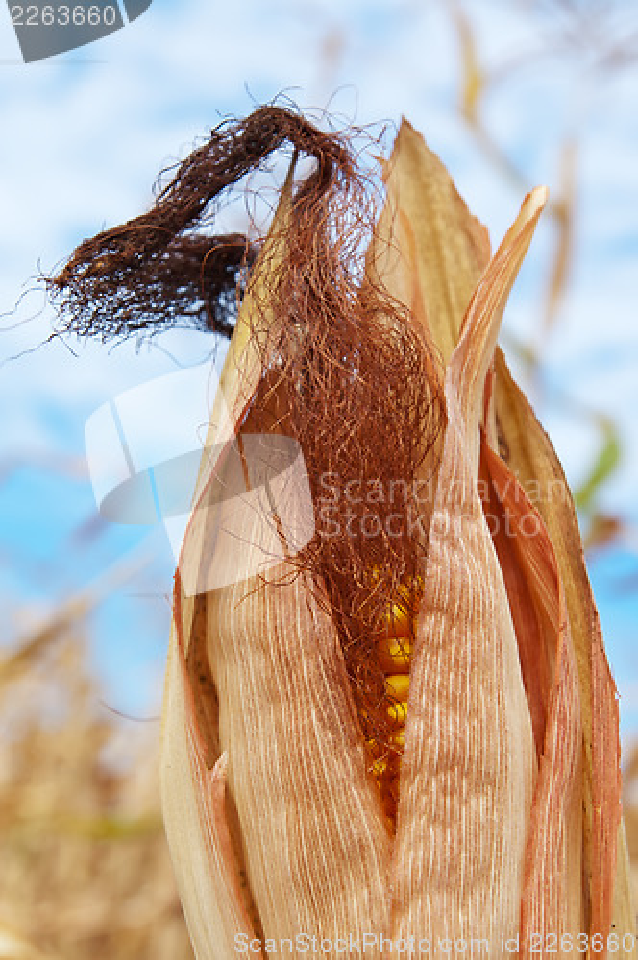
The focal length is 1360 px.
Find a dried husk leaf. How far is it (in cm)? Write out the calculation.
Position in the image: (548, 709)
Edges: (487, 444), (560, 939)
Span in the image = sqrt((560 - 487)**2 + (939 - 444)**2) = 500 px
Real span ~ 9.6 cm
Distance = focal length * real span / span in the image = 1360 * 9.6 / 500 = 26.1 cm
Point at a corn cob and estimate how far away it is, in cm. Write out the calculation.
Position in the image: (394, 690)
Edges: (392, 826), (404, 582)
Span in the image = sqrt((404 - 392)**2 + (826 - 582)**2) = 244 px
Real span ~ 4.6 cm
Distance = focal length * real span / span in the image = 1360 * 4.6 / 244 = 25.6 cm
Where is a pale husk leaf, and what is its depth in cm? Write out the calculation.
Position in the image: (464, 674)
Edges: (458, 934), (539, 191)
Span in the image = sqrt((539 - 458)**2 + (934 - 191)**2) = 747 px
Real span ~ 13.7 cm
Distance = focal length * real span / span in the image = 1360 * 13.7 / 747 = 24.9 cm
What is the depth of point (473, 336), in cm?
27.1
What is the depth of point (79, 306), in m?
0.272
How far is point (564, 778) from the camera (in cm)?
25.7
